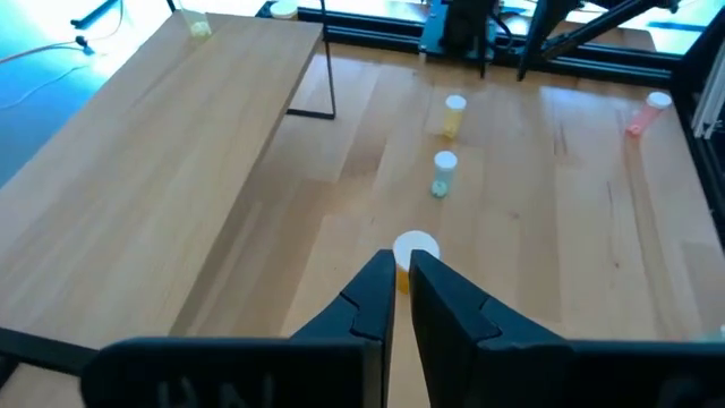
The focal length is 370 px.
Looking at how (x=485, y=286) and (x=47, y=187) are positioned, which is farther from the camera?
(x=485, y=286)

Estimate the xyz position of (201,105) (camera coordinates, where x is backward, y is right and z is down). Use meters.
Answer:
(-0.360, -0.162, -0.100)

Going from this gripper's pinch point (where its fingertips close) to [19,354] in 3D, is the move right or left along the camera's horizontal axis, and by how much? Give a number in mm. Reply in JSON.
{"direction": "left", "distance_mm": 206}

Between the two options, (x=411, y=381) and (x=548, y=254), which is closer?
(x=411, y=381)

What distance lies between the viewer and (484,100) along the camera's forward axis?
23.05 inches

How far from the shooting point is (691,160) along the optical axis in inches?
20.10

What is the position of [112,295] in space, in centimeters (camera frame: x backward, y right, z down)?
(-24.7, -17.2, 6.0)

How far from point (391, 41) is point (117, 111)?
46.2cm

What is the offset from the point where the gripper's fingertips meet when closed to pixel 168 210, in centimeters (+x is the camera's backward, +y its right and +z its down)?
(-17.8, -16.6, -1.7)

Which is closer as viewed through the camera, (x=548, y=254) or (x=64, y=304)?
(x=64, y=304)

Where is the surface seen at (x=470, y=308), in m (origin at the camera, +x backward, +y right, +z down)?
(-0.069, 0.020, 0.019)

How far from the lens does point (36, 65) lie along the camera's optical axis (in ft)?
6.192

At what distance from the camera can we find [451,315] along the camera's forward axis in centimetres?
6.7

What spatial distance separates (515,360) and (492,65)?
0.680 m

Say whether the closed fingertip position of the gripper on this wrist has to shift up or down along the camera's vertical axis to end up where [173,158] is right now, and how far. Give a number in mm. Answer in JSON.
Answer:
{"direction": "up", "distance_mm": 62}

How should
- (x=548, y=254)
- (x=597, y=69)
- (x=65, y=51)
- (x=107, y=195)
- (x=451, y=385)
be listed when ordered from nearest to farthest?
(x=451, y=385), (x=107, y=195), (x=548, y=254), (x=597, y=69), (x=65, y=51)

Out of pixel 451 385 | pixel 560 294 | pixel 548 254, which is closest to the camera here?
pixel 451 385

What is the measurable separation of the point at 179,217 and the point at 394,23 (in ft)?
1.840

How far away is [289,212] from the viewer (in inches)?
18.24

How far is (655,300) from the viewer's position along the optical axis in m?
0.392

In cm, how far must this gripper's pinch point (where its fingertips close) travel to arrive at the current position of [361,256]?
32.0

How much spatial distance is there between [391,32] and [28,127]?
1.834m

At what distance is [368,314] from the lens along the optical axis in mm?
67

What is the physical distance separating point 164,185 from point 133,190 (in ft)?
0.083

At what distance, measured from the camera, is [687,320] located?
0.380 metres

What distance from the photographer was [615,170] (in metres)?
0.499

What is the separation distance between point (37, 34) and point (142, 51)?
2392 millimetres
